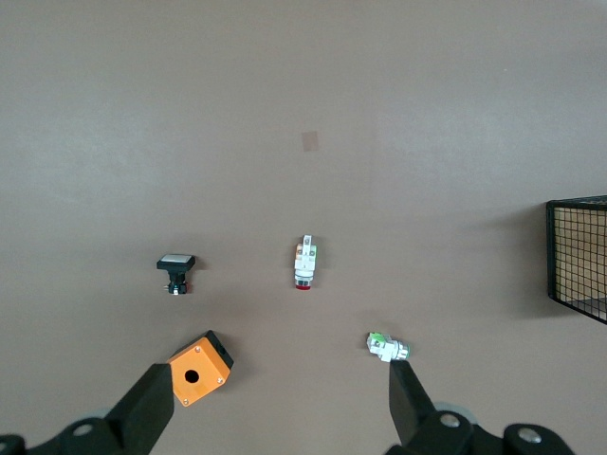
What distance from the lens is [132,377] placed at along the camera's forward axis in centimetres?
61.8

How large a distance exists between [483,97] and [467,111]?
3.1 cm

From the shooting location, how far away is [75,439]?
0.10 metres

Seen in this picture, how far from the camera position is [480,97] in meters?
0.55

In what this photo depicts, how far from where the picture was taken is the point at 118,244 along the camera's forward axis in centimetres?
59.2

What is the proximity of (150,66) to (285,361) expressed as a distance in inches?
20.18

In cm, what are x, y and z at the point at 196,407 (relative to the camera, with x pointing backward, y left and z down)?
(-62.2, 18.7, 29.9)

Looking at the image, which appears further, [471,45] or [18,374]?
[18,374]

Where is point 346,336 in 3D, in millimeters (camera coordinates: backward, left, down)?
(-601, -66, 172)

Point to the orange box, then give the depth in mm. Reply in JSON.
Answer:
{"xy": [201, 367], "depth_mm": 545}

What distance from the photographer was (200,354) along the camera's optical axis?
1.784ft

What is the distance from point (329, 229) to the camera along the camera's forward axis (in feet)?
1.91

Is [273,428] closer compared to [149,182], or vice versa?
[149,182]

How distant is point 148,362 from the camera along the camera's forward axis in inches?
24.19

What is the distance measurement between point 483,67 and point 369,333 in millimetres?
445

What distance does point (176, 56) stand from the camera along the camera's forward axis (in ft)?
1.82

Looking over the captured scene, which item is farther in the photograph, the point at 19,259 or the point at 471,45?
the point at 19,259

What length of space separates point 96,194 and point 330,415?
1.734 feet
